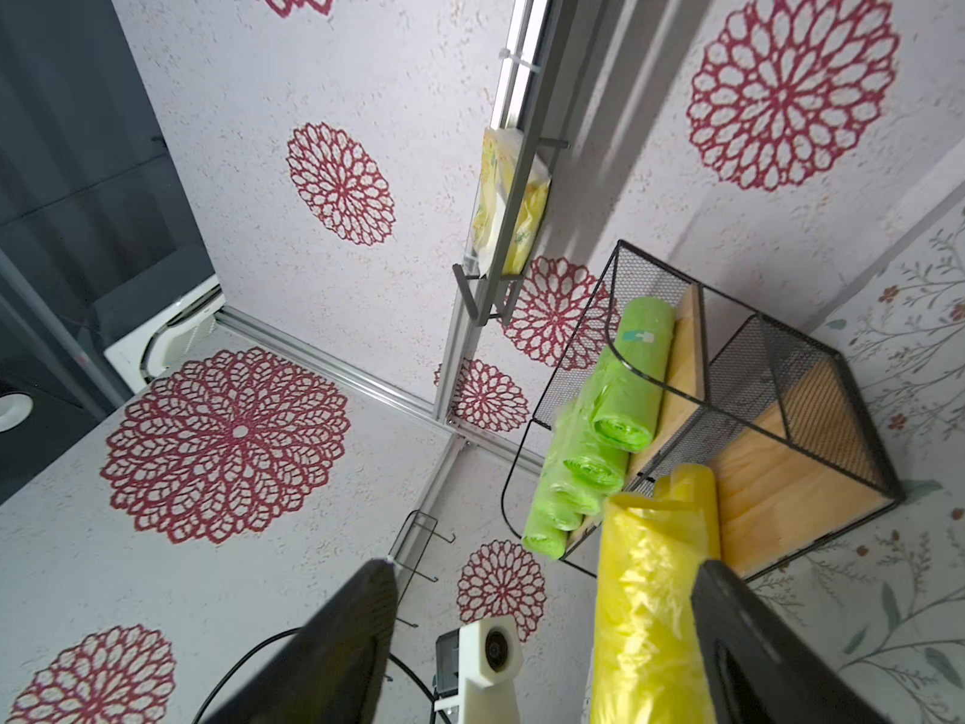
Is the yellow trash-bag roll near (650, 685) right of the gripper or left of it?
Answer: right
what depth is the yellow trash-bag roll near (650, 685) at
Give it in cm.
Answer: 16.7
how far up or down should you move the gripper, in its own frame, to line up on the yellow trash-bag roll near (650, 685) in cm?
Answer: down 10.1
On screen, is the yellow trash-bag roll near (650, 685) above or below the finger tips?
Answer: below
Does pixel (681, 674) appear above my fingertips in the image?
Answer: no
